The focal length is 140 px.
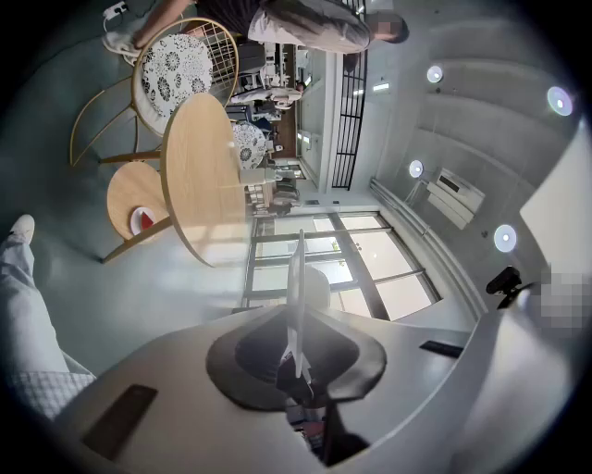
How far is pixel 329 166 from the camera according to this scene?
4.397 m

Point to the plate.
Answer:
(296, 278)

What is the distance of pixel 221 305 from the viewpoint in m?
1.755

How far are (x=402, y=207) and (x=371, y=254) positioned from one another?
6.618 feet

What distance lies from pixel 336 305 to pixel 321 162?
426.2 centimetres

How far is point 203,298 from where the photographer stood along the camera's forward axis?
1374 millimetres

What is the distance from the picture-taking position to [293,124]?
5.017 m

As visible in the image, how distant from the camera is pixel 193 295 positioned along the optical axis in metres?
1.227

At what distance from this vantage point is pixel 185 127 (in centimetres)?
19.5

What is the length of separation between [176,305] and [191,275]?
1.163 feet

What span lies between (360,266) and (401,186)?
362.0 centimetres

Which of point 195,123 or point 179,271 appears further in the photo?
point 179,271

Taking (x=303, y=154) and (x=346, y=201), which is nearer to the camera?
(x=346, y=201)

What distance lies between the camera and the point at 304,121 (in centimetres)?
470.7

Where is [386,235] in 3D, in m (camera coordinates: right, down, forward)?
(2.781, -0.039, 3.755)

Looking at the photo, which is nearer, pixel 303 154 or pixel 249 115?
pixel 249 115

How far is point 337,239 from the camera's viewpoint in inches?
141.05

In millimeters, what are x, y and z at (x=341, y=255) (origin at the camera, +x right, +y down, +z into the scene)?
(1147, 436, 3222)

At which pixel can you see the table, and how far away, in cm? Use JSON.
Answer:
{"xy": [198, 176], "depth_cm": 27.5}
